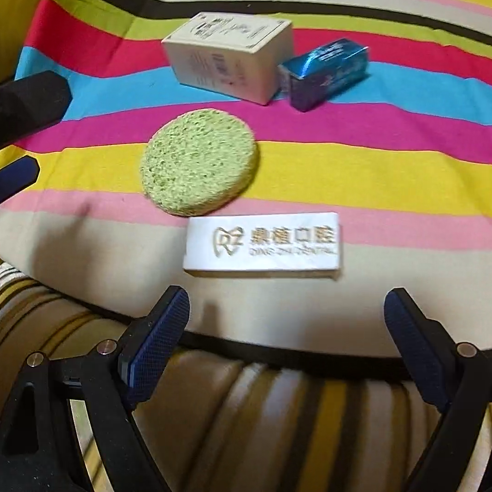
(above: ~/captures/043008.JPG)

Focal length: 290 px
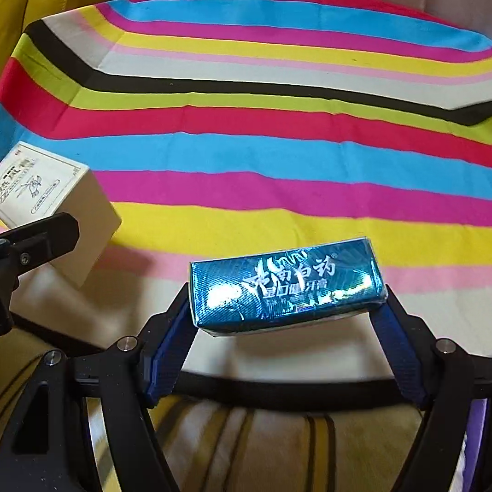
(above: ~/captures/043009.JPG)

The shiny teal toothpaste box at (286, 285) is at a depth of 0.090m.
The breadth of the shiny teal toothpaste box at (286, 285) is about 0.025m.
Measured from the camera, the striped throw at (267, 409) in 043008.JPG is 0.100m away.
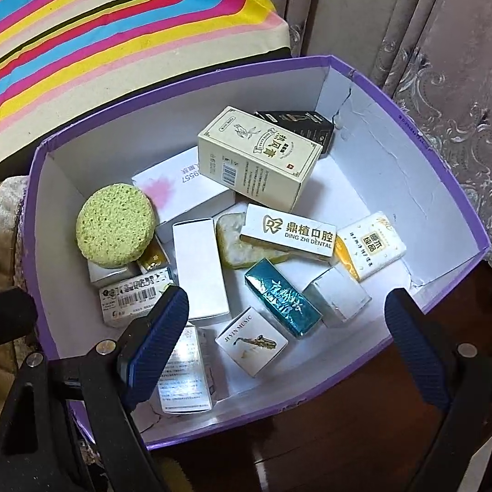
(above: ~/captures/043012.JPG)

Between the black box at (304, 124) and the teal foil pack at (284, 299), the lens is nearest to the teal foil pack.
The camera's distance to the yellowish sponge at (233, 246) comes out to 0.242m.
